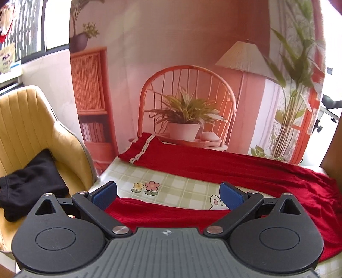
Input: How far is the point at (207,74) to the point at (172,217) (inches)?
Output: 19.7 in
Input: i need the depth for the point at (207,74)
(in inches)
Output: 22.1 in
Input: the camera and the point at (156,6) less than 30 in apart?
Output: yes
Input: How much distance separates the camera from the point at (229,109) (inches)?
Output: 24.4 in
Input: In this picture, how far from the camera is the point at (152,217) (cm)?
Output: 38.2 cm
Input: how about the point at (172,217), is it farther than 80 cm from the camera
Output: no
